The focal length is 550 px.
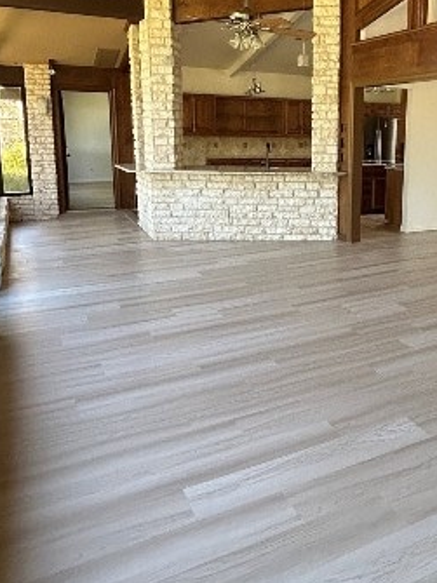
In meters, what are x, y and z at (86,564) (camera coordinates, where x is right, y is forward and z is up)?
(-0.39, 2.04, -0.87)

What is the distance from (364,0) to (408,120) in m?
1.90

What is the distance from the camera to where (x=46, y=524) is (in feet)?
7.39

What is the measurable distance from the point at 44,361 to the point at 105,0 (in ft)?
18.1

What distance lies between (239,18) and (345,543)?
494 cm

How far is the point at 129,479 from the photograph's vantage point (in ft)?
8.02

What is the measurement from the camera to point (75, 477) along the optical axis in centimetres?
250

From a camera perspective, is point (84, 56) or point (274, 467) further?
point (84, 56)

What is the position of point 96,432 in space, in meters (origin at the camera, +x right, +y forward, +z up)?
(-0.52, 2.83, -0.63)

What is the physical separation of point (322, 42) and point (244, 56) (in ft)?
11.5

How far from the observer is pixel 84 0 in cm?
721

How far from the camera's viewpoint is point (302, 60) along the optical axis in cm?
856

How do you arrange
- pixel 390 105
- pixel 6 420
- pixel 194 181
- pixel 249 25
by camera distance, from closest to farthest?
pixel 6 420 → pixel 249 25 → pixel 194 181 → pixel 390 105

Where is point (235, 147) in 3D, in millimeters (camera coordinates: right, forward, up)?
(397, 10684, 2874)

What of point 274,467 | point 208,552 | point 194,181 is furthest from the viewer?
point 194,181

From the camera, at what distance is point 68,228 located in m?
8.58

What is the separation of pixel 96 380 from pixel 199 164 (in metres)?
7.89

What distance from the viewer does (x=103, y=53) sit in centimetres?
977

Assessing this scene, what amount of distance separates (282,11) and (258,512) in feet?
20.4

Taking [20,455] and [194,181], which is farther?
[194,181]

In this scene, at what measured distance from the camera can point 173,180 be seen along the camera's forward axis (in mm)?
7110

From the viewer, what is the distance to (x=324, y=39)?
6338mm

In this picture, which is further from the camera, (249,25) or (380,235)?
(380,235)
